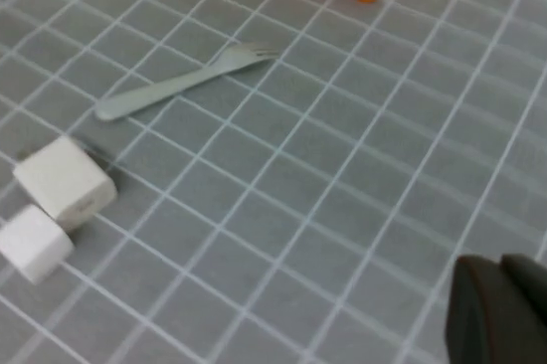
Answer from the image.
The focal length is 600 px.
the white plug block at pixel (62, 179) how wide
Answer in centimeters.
~5.9 centimeters
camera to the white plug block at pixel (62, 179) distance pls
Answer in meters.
~0.413 meters
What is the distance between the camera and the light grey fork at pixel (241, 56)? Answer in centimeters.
~51.0 centimeters
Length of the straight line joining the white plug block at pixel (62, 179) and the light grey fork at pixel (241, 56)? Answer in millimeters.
~182 millimeters
